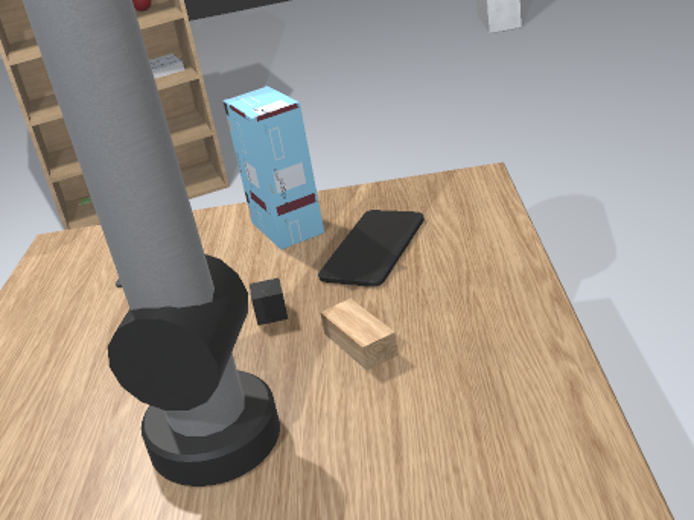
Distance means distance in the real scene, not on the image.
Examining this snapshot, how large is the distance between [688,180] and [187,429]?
191.3 cm

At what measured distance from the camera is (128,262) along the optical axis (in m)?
0.563

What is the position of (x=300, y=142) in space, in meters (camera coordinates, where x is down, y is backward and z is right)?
(-0.137, -0.923, -0.055)

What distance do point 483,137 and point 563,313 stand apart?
1.971 meters

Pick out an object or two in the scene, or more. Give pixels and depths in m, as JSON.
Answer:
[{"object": "cube", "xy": [268, 301], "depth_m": 0.822}, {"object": "block", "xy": [359, 333], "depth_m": 0.750}, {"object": "phone", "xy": [372, 248], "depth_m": 0.921}, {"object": "box", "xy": [274, 164], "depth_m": 0.918}]

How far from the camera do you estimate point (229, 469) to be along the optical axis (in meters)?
0.634

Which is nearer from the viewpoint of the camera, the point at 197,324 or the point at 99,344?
the point at 197,324

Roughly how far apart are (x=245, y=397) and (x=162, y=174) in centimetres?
22.8

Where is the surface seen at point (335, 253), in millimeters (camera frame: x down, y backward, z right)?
(-8, -925, -14)

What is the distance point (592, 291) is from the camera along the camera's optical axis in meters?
1.853

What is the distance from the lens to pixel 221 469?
0.632m

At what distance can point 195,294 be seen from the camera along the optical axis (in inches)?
23.16

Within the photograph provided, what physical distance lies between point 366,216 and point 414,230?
0.073 m

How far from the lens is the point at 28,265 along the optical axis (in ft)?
3.410

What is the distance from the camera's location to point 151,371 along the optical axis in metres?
0.594

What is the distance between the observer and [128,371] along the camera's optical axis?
59.8cm
